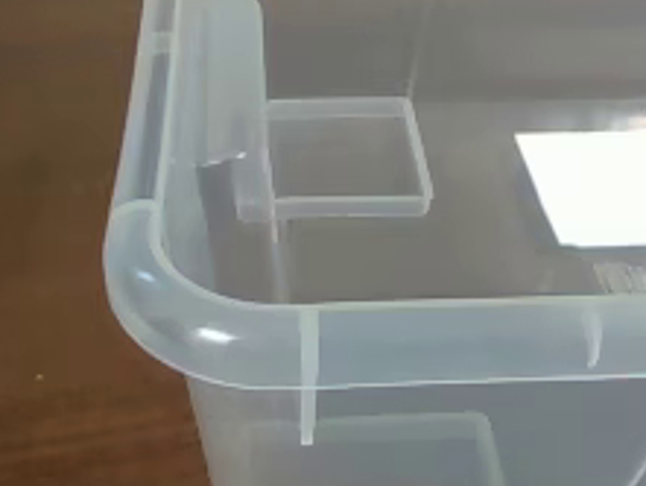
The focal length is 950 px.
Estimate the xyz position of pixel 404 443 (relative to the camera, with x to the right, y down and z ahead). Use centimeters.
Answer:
(1.5, 3.7, 17.7)

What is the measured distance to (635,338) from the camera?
15.2 centimetres

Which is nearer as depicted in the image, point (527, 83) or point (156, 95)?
point (156, 95)

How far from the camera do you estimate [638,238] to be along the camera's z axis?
35.9cm

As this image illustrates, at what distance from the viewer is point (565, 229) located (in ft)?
1.19

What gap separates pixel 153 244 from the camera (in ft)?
0.51

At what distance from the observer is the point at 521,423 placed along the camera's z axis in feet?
0.57

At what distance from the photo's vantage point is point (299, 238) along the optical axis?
35.6 cm

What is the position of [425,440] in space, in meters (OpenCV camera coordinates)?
(0.019, 0.037, 0.176)

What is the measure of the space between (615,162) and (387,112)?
0.321 feet

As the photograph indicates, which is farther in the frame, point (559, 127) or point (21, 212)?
point (559, 127)

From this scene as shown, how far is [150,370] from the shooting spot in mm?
308

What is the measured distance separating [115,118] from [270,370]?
0.29 metres

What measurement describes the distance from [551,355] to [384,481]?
0.167 feet

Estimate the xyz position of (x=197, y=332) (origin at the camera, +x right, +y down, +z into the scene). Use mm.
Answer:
(-20, 14, 148)

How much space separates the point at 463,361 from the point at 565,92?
0.30m

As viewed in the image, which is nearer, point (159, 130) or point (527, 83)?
point (159, 130)

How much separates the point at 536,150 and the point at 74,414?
217mm

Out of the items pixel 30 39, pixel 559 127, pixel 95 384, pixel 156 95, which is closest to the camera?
pixel 156 95

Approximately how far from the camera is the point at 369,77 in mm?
412

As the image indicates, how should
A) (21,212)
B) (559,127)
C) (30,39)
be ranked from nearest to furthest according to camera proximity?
(21,212), (559,127), (30,39)

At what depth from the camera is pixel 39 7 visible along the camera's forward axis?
19.39 inches
